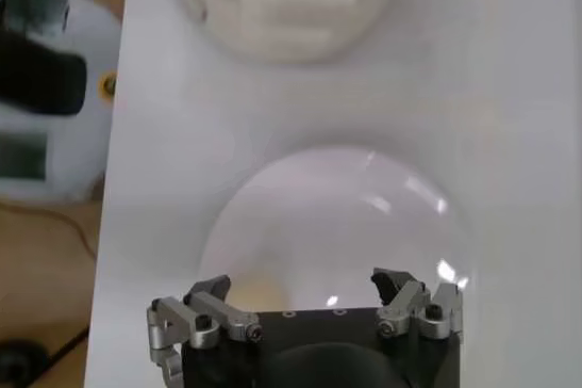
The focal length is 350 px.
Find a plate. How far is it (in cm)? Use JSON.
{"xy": [334, 197], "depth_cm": 41.2}
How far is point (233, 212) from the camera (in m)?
0.389
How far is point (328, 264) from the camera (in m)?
0.408
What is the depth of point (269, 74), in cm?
43.0
